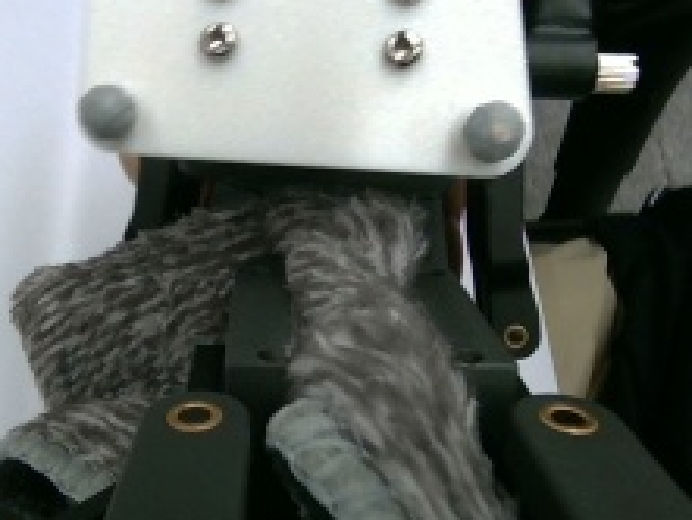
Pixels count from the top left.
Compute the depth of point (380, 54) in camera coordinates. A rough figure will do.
~8 centimeters
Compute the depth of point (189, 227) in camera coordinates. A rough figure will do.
~12 centimeters
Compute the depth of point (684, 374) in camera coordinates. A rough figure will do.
~35 centimeters
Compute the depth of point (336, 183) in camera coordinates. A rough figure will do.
~10 centimeters
